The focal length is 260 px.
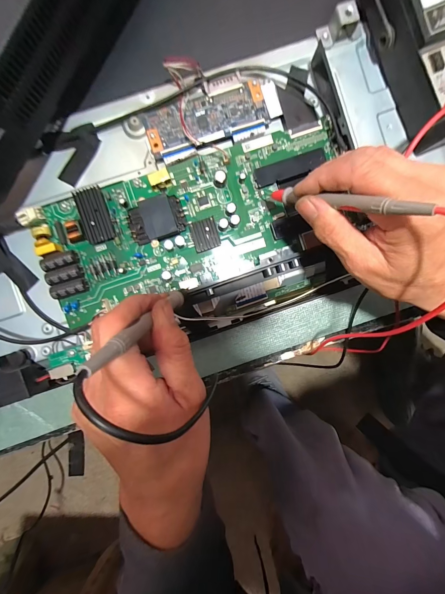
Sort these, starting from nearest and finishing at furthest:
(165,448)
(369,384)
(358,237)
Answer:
(165,448)
(358,237)
(369,384)

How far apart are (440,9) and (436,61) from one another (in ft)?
0.116

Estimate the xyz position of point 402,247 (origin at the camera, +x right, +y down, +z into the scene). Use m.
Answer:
(0.112, -0.030, 0.163)

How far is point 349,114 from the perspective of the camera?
267mm

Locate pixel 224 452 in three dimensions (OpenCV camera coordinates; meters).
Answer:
(0.005, 0.358, 0.602)

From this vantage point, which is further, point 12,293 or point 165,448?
point 12,293

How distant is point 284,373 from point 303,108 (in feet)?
1.651

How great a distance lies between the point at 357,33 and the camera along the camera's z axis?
0.262m

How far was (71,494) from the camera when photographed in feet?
1.981

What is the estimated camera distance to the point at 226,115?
25.6 cm

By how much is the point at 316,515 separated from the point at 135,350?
0.212m

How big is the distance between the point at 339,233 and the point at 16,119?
0.268 m

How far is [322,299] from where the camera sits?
310 millimetres

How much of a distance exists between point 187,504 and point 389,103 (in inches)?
15.49

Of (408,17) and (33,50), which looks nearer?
(33,50)

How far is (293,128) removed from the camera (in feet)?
0.840

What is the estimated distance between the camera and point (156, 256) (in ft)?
0.848

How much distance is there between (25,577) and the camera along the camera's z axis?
521mm

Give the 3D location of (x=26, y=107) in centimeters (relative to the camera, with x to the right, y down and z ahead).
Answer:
(-16.0, -15.4, 21.4)

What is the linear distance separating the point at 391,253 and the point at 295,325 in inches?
6.22

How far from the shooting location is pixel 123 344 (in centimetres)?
13.0

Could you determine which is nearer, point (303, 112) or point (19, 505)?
point (303, 112)

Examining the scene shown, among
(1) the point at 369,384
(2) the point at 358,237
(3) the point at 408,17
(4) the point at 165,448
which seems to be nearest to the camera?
(4) the point at 165,448
